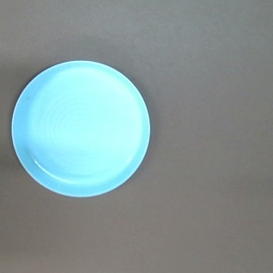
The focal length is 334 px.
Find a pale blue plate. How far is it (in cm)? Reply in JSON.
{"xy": [80, 129], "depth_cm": 45.8}
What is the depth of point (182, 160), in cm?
48.0
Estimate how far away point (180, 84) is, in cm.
44.0
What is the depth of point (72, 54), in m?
0.423
